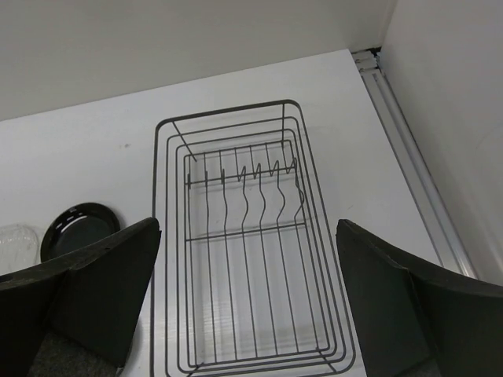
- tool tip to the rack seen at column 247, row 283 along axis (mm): 124
